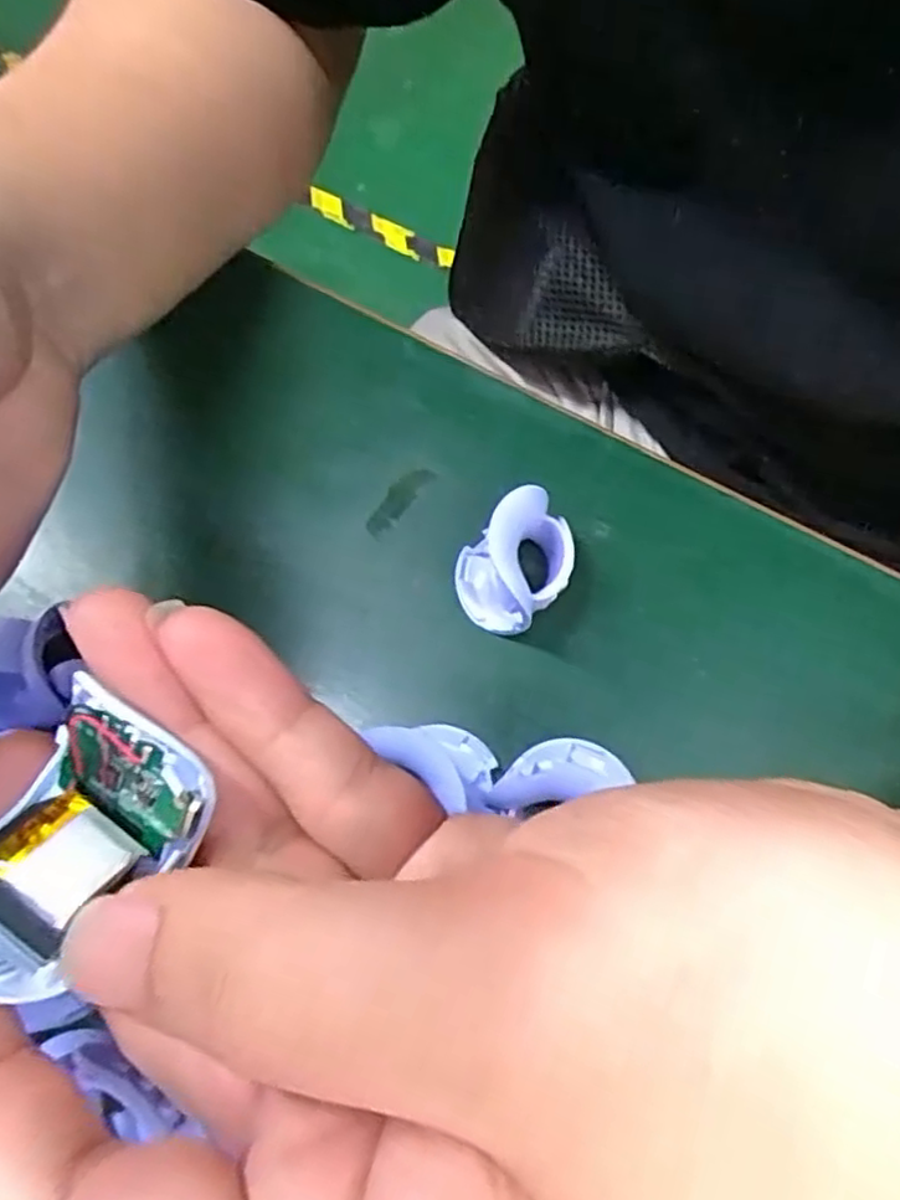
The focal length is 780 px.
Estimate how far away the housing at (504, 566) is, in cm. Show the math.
Opposite edges: (548, 495), (461, 609)
Real span ≈ 4.2 cm
Apparent span = √((548 - 461)² + (609 - 495)²) = 143 px
Depth = focal length · real span / apparent span = 780 · 4.2 / 143 = 22.9 cm
